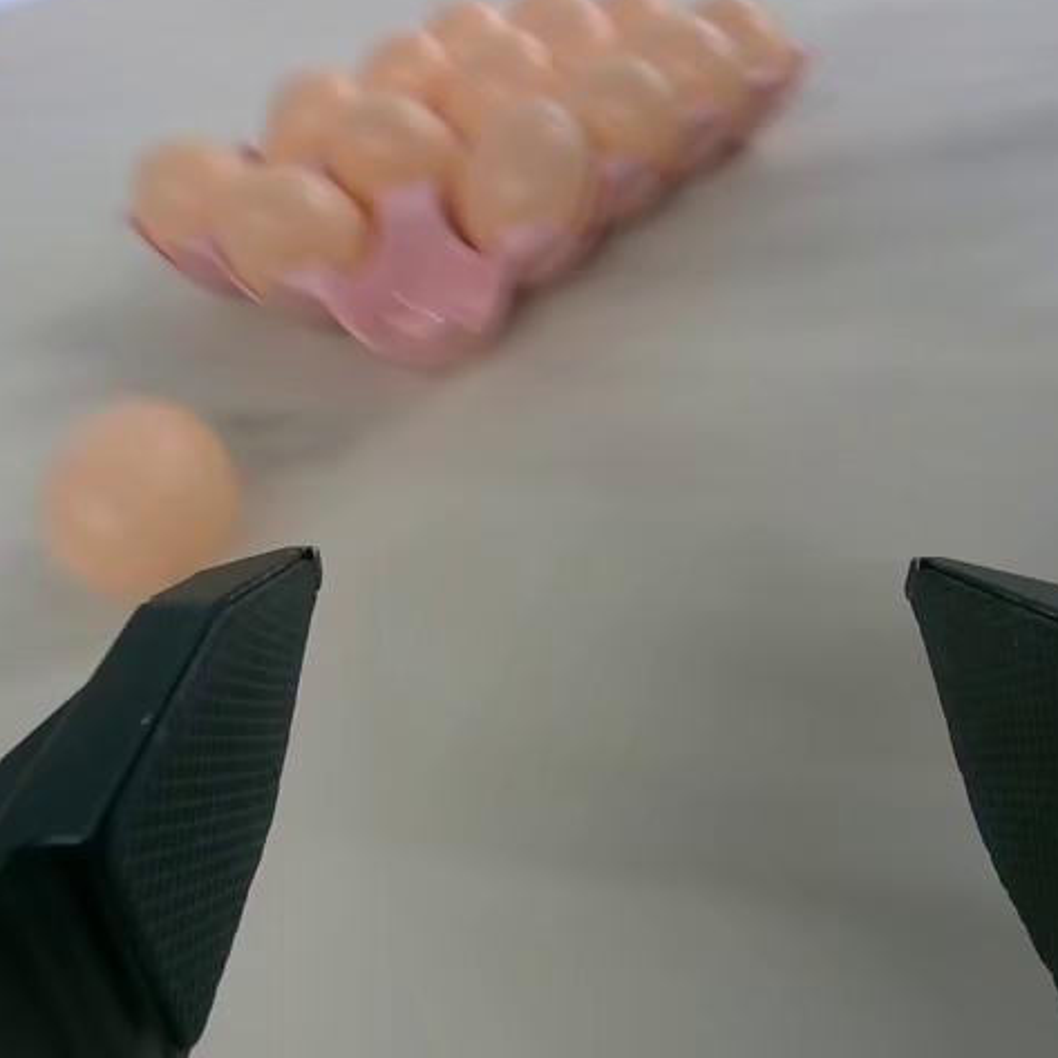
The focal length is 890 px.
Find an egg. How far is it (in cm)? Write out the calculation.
Position in the image: (139, 495)
Edges: (48, 542), (228, 452)
Size in pixels = sqrt((228 - 48)^2 + (542 - 452)^2) = 201 px
True size: about 4.1 cm
Depth = focal length * true size / size in pixels = 890 * 4.1 / 201 = 18.2 cm
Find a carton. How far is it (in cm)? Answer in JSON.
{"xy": [394, 309], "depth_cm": 23.9}
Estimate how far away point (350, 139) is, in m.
0.251
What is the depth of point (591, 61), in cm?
28.5
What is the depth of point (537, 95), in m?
0.269
